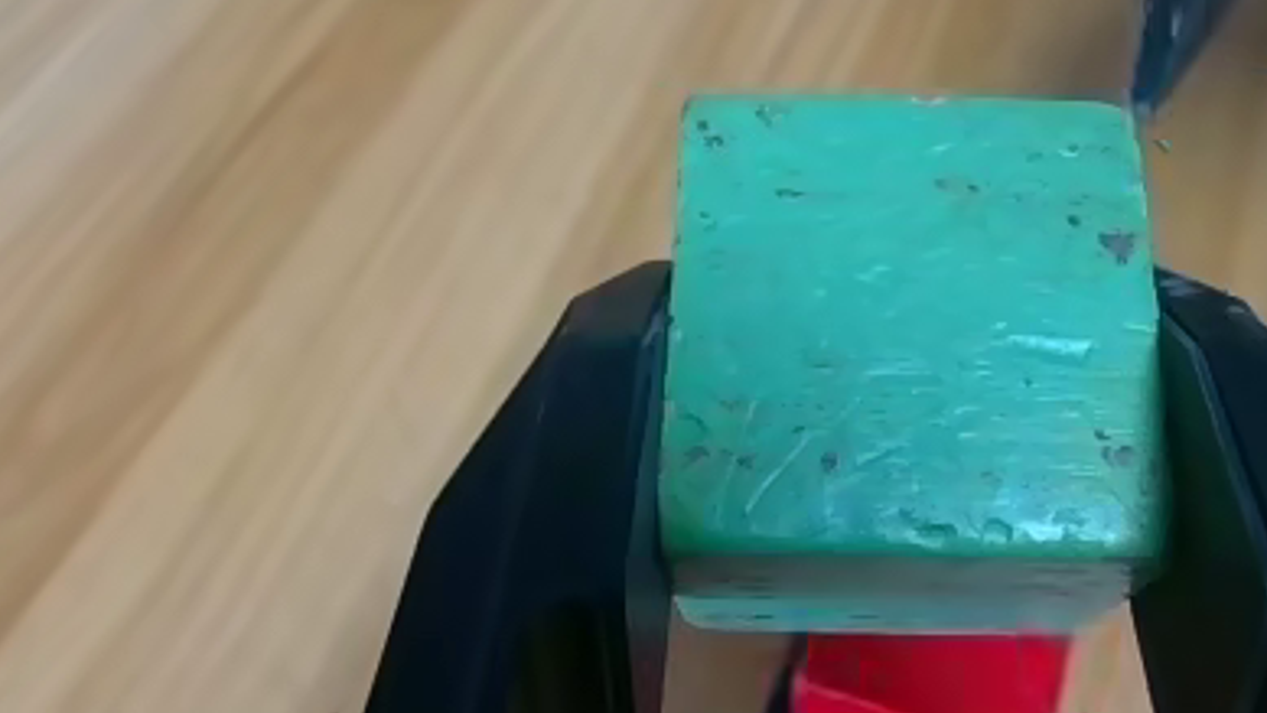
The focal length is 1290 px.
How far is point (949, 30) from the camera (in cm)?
32.8
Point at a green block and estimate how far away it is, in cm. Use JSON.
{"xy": [907, 359], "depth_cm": 10.2}
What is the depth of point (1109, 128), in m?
0.113
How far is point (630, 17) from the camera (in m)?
0.330
